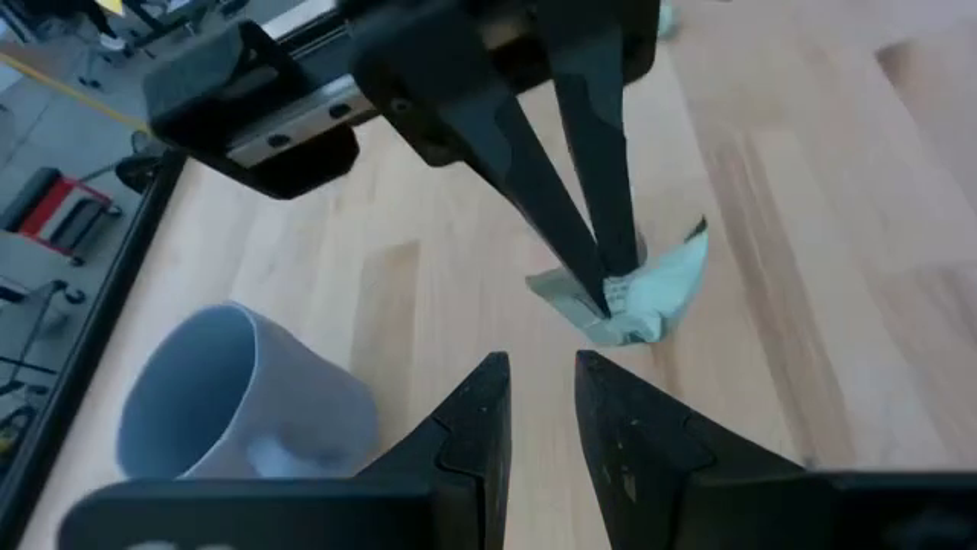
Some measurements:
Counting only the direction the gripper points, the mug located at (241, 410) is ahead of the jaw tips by 7.4cm.
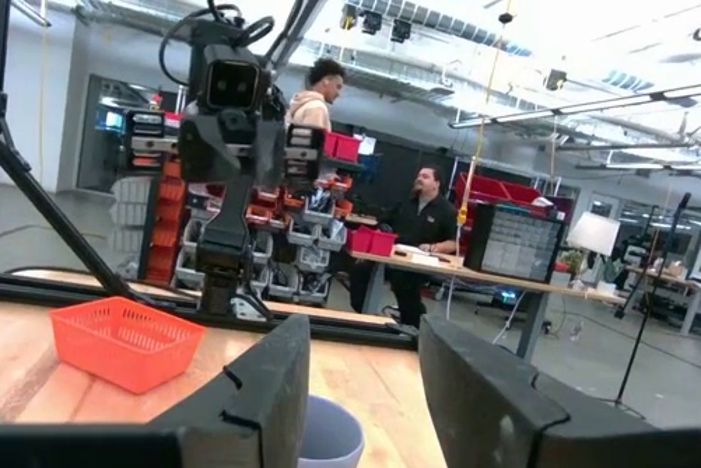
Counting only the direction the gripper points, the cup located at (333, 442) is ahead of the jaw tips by 17.9cm.
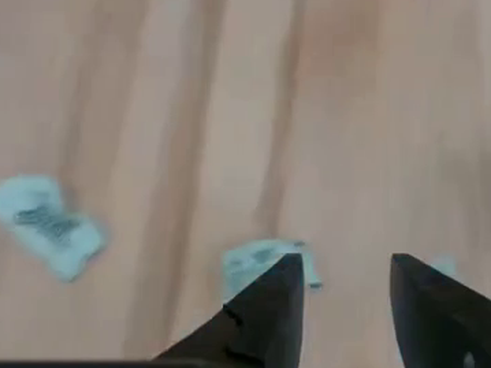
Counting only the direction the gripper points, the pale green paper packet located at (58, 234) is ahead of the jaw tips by 11.3cm.
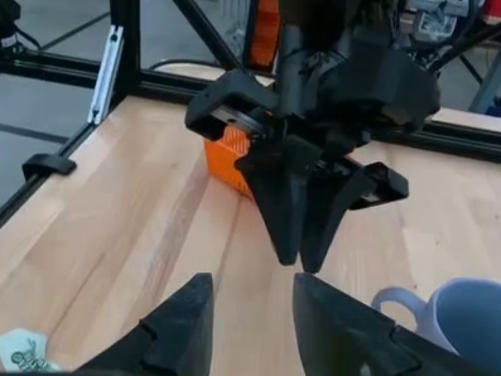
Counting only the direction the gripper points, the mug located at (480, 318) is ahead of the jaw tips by 14.5cm.
